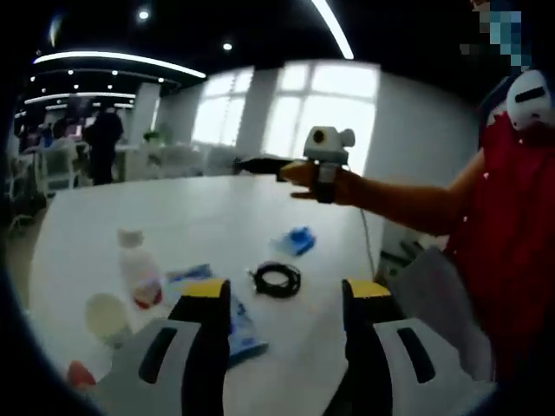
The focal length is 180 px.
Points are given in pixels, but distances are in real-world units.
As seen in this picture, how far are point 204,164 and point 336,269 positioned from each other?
2671 mm

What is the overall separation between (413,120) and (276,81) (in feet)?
7.829

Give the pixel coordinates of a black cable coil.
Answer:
[276, 279]

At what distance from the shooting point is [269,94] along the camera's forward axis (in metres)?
2.912

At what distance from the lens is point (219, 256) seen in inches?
17.19

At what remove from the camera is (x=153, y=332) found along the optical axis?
4.5cm

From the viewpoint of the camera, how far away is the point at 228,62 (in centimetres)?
328.8

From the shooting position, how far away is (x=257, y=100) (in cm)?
306.5

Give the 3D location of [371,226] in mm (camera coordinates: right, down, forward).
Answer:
(495, 133, 963)

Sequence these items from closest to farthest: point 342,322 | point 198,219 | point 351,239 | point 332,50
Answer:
point 342,322, point 198,219, point 351,239, point 332,50

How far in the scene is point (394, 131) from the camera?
2.015 meters

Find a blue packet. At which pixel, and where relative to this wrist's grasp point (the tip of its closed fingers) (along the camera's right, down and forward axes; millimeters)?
[234,316], offset (-85, 147, 143)

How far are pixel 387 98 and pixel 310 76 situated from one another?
1.288 metres

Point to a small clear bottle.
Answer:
[139, 273]

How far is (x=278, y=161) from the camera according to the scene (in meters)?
0.280

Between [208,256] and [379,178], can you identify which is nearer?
[208,256]

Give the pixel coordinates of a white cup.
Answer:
(106, 316)

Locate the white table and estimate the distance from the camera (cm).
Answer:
(199, 212), 66.1 cm

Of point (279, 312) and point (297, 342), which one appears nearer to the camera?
point (297, 342)

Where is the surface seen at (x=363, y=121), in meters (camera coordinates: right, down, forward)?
(1.101, -1.138, 2.222)

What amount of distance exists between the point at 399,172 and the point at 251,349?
8.206 feet

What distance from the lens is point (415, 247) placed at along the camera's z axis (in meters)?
1.507
